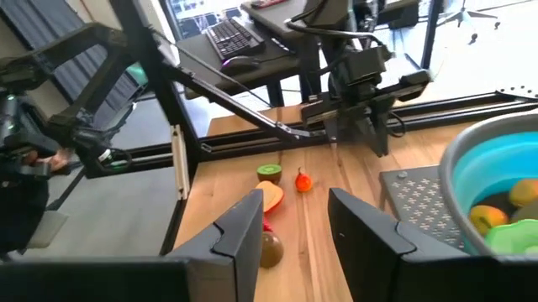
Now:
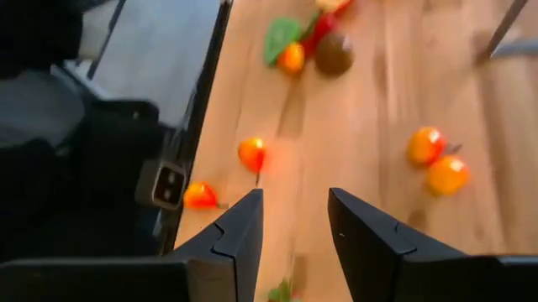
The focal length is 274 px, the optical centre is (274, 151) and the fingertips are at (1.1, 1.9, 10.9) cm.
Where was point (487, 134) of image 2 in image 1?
out of view
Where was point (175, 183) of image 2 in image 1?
out of view
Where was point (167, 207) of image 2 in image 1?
out of view
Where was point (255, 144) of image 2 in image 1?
out of view
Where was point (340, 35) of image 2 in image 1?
[271, 234]
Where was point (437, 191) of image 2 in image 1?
out of view
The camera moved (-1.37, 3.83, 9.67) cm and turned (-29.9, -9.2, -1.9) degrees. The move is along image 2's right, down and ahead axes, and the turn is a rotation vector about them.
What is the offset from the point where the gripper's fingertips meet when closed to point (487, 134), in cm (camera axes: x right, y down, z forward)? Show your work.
Same point in image 1: out of view, so can't triangulate
Depth by eye ≈ 26.2 cm
Right of the camera ≈ 20.6 cm
Down from the camera ≈ -1.6 cm
From the fingertips = (right, down, depth) - fingertips = (20.6, -1.6, 26.2) - (1.1, 1.9, 10.9) = (19.5, -3.5, 15.3) cm
Would closing now pinch that exact spot? no
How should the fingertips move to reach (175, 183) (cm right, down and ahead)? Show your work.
Same point in image 1: out of view, so can't triangulate
Depth by eye ≈ 30.6 cm
Right of the camera = (x - centre x) · depth / focal length = (175 - 274) · 30.6 / 274 = -11.1 cm
Down from the camera = (y - centre y) · depth / focal length = (183 - 151) · 30.6 / 274 = 3.6 cm
From the fingertips = (right, down, depth) - fingertips = (-11.1, 3.6, 30.6) - (1.1, 1.9, 10.9) = (-12.2, 1.7, 19.7) cm
Would closing now pinch that exact spot? no
